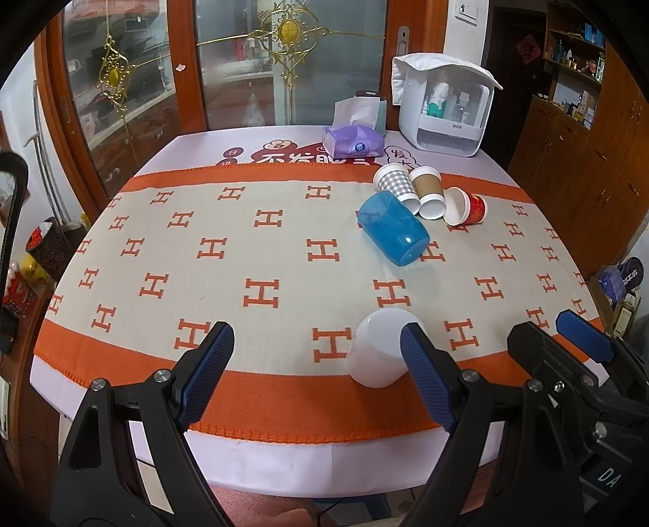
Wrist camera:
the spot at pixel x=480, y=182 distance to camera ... 561 mm
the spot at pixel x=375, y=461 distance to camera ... 187 mm
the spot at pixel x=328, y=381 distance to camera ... 250 mm
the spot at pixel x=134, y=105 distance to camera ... 1121 mm
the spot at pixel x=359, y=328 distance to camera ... 208 mm
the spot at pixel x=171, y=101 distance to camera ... 1580 mm
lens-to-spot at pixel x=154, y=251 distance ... 366 mm
